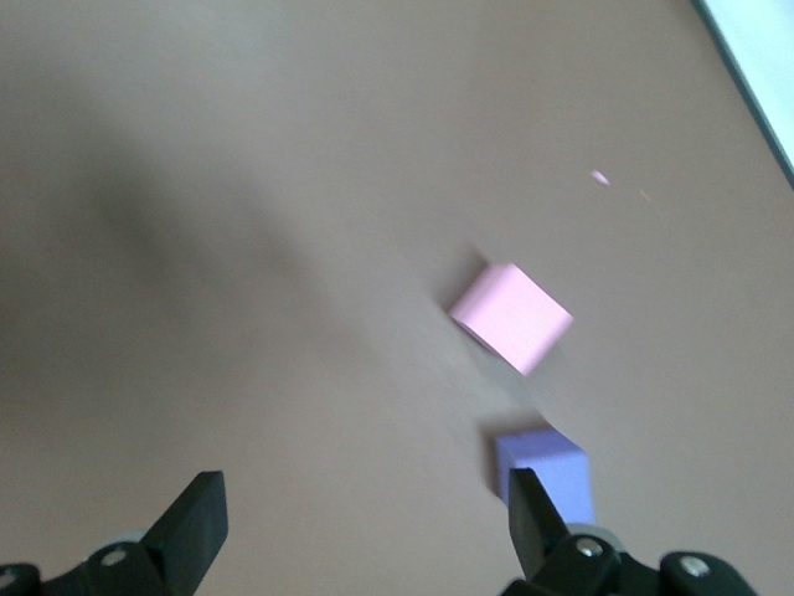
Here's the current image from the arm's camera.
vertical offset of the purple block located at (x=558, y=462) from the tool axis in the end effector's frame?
Down: 95 mm
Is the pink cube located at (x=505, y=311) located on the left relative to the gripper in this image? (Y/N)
N
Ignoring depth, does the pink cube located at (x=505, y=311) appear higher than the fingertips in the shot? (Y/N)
Y
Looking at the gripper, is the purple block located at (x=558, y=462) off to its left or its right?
Right
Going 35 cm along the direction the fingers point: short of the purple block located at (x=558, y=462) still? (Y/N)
N
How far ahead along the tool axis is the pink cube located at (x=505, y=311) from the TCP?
211 mm
